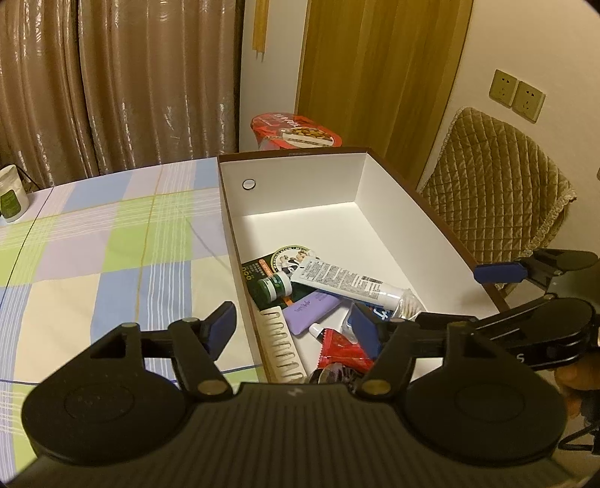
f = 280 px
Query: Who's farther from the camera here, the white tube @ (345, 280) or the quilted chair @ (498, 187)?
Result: quilted chair
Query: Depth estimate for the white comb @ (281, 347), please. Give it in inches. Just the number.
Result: 10.2
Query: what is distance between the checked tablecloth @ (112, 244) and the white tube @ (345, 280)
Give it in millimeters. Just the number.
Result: 358
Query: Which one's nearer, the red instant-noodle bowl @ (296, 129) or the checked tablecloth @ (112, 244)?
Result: checked tablecloth
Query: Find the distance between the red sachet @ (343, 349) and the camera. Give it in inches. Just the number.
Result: 10.5
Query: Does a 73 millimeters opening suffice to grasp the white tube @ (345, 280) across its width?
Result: yes
